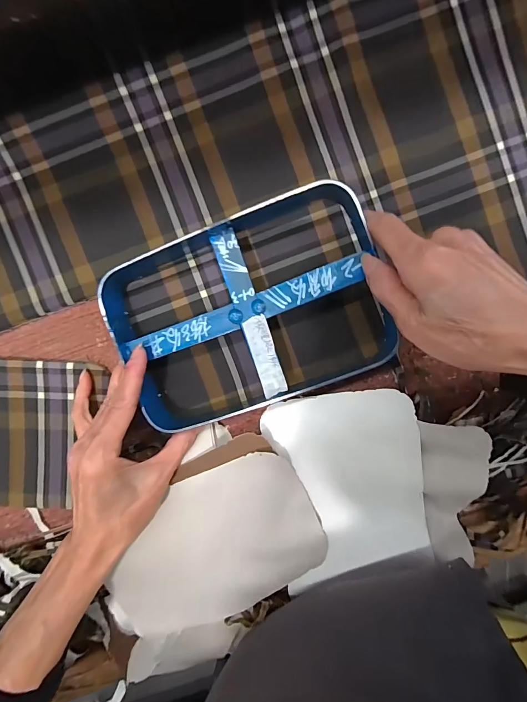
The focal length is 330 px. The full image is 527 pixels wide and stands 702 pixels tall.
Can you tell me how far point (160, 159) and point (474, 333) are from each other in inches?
10.64

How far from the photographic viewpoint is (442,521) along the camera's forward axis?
1.025ft

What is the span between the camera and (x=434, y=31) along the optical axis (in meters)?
0.270

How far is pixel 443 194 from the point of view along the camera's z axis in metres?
0.280

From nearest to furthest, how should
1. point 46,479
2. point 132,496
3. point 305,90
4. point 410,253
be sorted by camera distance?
point 410,253 → point 132,496 → point 305,90 → point 46,479

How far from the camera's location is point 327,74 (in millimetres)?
271

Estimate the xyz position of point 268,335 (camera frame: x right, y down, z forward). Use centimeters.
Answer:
(0.4, -1.2, 25.4)

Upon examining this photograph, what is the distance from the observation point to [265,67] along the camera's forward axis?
0.270 m

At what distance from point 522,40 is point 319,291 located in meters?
0.266

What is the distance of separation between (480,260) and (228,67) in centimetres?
24.8

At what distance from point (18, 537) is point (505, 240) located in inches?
20.06

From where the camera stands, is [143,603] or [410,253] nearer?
[410,253]

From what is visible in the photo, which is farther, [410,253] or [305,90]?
[305,90]

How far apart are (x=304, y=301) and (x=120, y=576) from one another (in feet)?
0.962

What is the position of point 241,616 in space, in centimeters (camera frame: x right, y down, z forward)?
(-2.0, 23.9, 30.1)

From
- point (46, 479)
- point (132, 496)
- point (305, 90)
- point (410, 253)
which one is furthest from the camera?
point (46, 479)

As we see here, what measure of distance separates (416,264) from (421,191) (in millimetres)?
131

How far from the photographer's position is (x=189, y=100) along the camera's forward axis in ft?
0.902

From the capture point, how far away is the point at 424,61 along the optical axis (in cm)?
27.2

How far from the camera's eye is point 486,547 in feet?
0.961

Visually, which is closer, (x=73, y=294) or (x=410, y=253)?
(x=410, y=253)

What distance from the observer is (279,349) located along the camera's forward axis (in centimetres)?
29.0

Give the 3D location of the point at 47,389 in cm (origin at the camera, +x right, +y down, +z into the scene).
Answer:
(-19.1, 3.4, 29.5)
